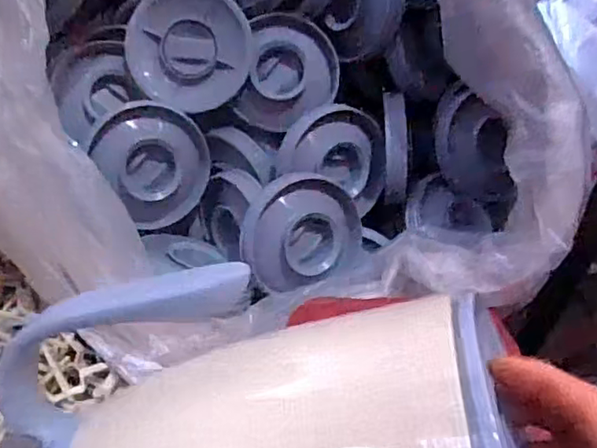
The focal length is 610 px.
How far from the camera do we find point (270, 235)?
2.093 feet

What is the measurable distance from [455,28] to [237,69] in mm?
241

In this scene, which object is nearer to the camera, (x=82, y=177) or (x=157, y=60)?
(x=82, y=177)

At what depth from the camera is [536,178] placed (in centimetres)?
55.3

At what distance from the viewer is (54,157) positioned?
0.489 metres

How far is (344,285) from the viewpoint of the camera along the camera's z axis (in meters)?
0.643

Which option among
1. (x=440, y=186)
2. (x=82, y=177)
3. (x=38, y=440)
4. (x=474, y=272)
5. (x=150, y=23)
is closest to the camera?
(x=38, y=440)

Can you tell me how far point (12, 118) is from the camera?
0.475 m

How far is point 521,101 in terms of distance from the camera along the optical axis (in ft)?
1.810

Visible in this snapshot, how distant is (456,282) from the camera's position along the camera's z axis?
23.93 inches

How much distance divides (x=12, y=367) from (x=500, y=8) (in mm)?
474

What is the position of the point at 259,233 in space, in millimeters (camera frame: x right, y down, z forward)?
(-41, 10, 635)

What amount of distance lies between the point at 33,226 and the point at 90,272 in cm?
6.0

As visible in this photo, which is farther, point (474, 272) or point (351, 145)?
point (351, 145)

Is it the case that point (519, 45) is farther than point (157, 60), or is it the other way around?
point (157, 60)

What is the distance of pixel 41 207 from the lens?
0.500 m

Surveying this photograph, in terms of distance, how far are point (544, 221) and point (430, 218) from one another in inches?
7.05

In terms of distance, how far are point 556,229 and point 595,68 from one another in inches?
24.43

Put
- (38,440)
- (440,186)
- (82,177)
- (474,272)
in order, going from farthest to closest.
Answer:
1. (440,186)
2. (474,272)
3. (82,177)
4. (38,440)

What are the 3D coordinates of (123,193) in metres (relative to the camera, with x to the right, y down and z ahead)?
(-0.187, -0.032, 0.652)

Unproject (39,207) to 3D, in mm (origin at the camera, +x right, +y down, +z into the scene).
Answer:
(-212, -13, 500)

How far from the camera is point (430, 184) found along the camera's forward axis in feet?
2.398

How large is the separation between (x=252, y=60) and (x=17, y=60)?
28.0cm
